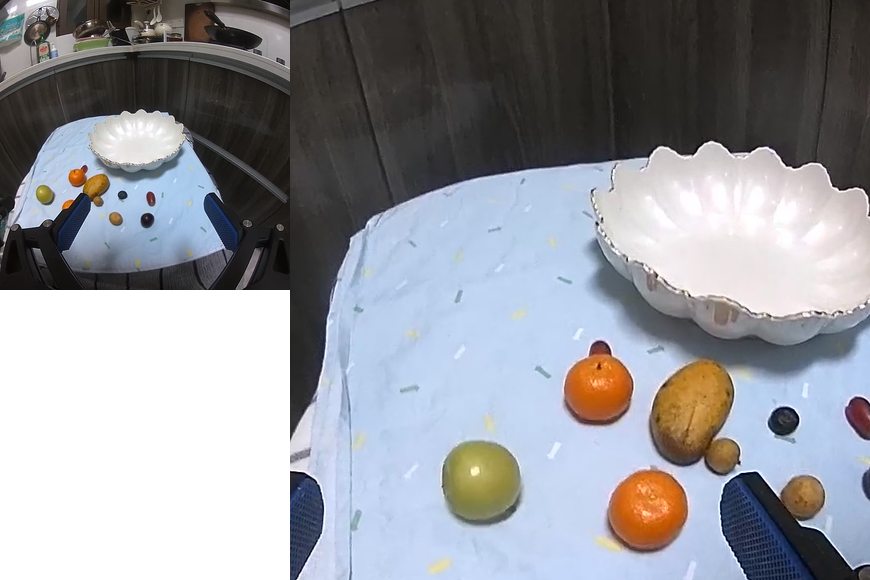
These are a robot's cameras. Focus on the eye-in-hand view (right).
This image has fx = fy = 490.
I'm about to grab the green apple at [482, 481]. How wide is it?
About 4.5 centimeters.

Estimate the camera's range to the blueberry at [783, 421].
About 29.1 centimeters.

